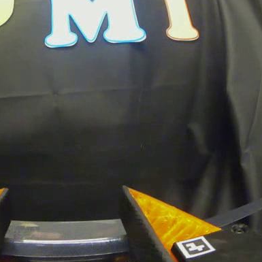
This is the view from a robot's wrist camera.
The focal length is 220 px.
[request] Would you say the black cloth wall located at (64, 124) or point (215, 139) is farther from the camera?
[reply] Point (215, 139)
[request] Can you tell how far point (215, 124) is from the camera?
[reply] 95.8cm
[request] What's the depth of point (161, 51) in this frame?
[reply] 82.1cm
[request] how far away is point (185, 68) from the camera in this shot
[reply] 88.4cm
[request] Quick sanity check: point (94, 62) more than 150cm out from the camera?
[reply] No
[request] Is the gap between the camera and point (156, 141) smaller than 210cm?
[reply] Yes
